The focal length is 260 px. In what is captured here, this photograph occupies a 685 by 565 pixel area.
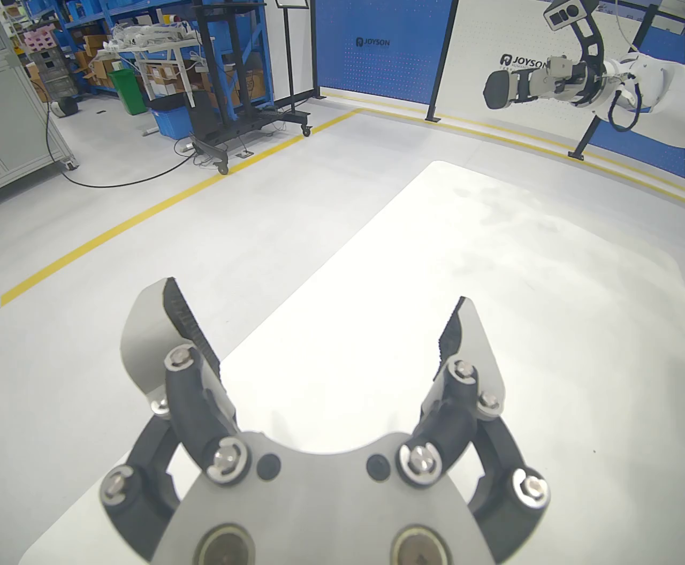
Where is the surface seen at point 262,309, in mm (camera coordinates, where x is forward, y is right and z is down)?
(1113, -281, 98)

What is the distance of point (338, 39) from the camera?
274.7 cm

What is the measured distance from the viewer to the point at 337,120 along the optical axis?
8.866ft

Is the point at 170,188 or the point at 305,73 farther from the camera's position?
the point at 305,73

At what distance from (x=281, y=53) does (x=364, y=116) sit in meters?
1.111

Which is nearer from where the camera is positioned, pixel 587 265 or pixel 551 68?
pixel 551 68

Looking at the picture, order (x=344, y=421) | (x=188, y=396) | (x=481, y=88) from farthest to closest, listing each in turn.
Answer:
(x=481, y=88), (x=344, y=421), (x=188, y=396)

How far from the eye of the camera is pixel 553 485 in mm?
236

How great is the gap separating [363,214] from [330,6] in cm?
275.8

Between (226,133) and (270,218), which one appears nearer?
(270,218)

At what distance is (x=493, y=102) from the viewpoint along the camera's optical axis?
16.41 inches

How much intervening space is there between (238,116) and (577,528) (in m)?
2.891

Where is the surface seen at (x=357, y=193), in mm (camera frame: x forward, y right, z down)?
(1718, 205, -625)

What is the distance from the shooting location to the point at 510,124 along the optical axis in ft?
7.851

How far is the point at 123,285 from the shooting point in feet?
3.925

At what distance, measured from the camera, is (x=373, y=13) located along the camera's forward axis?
94.21 inches

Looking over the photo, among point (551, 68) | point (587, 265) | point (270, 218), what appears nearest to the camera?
point (551, 68)

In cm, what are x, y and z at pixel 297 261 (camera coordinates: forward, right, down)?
(130.4, -15.2, -12.9)

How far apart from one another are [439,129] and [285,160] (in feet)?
5.553

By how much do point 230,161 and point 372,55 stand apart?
2.074 metres

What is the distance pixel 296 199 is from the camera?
5.499ft

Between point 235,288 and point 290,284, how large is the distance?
253 mm

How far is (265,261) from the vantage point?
130.4 centimetres
